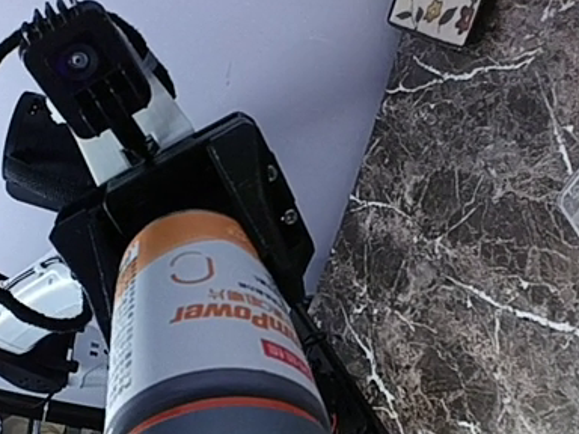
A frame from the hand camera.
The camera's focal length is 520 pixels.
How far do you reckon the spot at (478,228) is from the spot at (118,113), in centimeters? 39.6 centimeters
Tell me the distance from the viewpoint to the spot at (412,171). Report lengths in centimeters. 62.2 centimeters
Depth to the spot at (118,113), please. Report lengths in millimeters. 191 millimeters
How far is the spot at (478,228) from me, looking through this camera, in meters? 0.491 meters
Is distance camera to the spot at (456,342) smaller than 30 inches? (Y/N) Y
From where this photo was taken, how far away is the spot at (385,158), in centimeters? 68.6 centimeters
